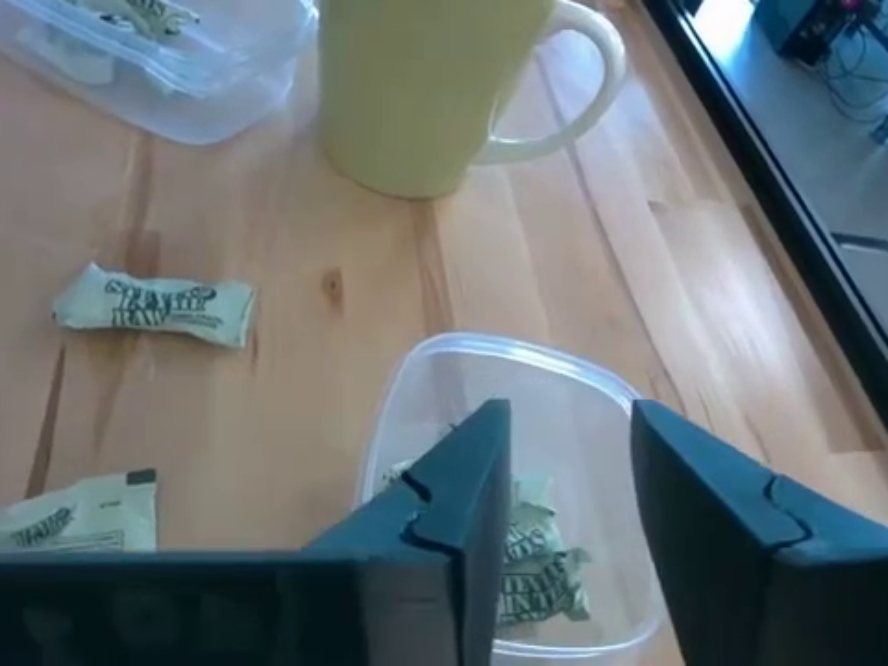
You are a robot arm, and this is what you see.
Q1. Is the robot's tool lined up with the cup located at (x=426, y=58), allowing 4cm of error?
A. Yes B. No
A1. B.

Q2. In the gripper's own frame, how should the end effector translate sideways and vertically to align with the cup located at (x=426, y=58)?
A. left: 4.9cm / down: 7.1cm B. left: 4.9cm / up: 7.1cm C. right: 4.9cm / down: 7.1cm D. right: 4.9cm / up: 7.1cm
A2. B.

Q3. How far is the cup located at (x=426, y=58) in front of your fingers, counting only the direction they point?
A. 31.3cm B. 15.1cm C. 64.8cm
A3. B.

